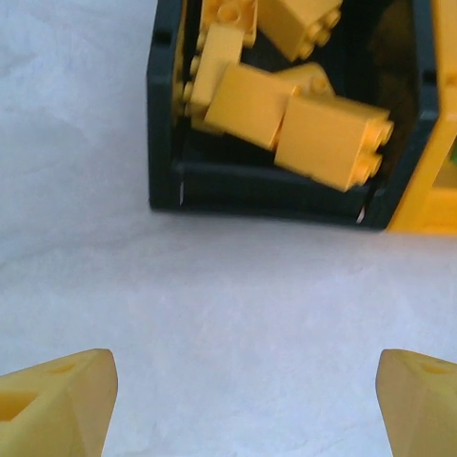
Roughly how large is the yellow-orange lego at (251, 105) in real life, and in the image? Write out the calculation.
Actual size: about 3.3 cm
Edge pixels: (238, 136), (266, 72)
Size in pixels = sqrt((266 - 238)^2 + (136 - 72)^2) = 70 px
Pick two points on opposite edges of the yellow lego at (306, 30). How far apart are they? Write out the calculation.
Actual size: about 4.2 cm
Edge pixels: (262, 30), (330, 30)
Size in pixels = 330 - 262 = 68 px
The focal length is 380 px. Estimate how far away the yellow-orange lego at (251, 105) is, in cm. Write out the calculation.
Depth = focal length * actual size / size in pixels = 380 * 3.3 / 70 = 17.9 cm
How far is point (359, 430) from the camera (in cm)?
20.0
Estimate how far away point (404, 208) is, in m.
0.183
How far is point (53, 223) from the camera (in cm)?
19.9
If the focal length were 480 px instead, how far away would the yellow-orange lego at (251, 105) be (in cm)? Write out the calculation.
Depth = focal length * actual size / size in pixels = 480 * 3.3 / 70 = 22.6 cm
